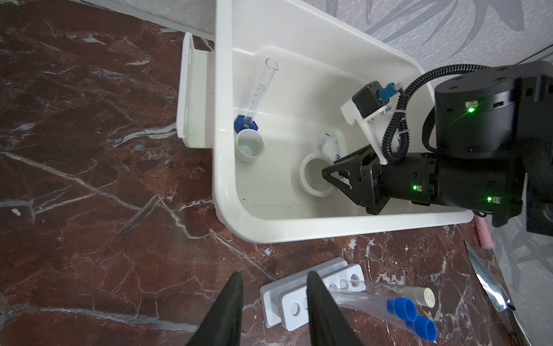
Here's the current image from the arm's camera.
Input: How much is the distance from the spot at 483,76 to the bin @ 299,228? (Unit: cm) No need to be exact. Spell it out.
Output: twenty centimetres
Input: How much is the distance from the spot at 477,172 to the spot at 95,22? (Unit: cm) No need to be exact. Spell it out.
Output: fifty-one centimetres
Input: How much is the distance from the spot at 194,99 to the spot at 285,312? (Unit: cm) No need to be exact. Spell it out.
Output: twenty-four centimetres
Input: How much is the distance from the spot at 159,67 to the spot at 86,243? (Unit: cm) No need to be exact. Spell it out.
Output: twenty-five centimetres
Input: Give the depth of the bin @ 299,228 relative to the camera. (Unit: cm) No need to be exact. Spell it out.
Output: thirteen centimetres
Input: Looking at this photo, what's the depth of the spot at 285,312? (Unit: cm) No need to be exact. Spell it out.
Output: twenty-three centimetres
Input: Identify whichever of the spot at 86,243 and the spot at 159,67 lies farther from the camera.
Output: the spot at 159,67
Input: What distance separates the spot at 95,22 from the camera? (Unit: cm) No need to be exact. Spell it out.
Output: twenty-eight centimetres
